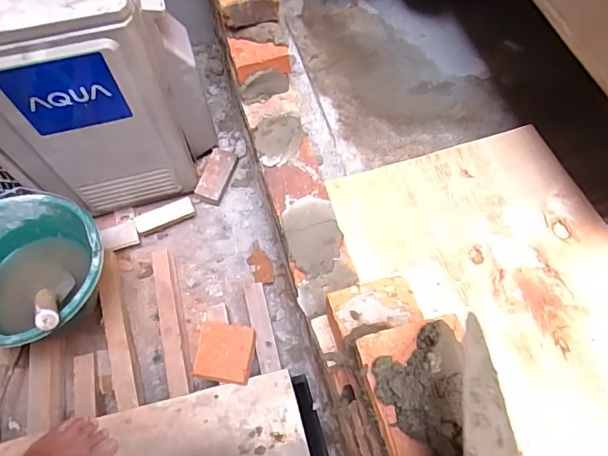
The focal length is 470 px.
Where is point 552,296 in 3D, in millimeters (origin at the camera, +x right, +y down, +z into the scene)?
(442, 122, 832)

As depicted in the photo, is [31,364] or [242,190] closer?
[31,364]

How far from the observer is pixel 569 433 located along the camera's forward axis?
2.401 feet

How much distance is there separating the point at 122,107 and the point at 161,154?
159 millimetres

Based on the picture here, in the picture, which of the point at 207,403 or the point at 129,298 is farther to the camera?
the point at 129,298

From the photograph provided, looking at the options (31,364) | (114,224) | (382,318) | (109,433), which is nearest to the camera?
(382,318)

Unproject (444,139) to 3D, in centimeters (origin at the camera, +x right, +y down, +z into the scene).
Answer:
(31.2, -19.6, 103.9)

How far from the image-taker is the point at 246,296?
3.162 feet

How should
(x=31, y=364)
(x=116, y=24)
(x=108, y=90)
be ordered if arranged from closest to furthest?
(x=116, y=24) < (x=108, y=90) < (x=31, y=364)

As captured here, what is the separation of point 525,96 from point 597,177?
0.237 metres

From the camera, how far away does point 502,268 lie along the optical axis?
86.3 centimetres

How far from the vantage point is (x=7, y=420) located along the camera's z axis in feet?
2.951

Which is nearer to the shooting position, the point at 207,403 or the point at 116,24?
the point at 116,24

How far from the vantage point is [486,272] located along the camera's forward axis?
0.859 meters

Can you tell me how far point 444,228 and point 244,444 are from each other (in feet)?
1.777

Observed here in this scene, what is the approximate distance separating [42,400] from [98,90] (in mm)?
619

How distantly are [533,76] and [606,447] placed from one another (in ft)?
2.506

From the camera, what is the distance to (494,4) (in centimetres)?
108.4

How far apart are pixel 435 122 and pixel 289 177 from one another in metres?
0.424

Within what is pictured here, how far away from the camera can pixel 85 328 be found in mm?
963

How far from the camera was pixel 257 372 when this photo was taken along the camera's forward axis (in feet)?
2.938

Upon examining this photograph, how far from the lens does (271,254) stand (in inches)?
41.39

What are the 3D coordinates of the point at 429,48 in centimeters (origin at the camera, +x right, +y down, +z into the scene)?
(31.6, -45.2, 117.8)
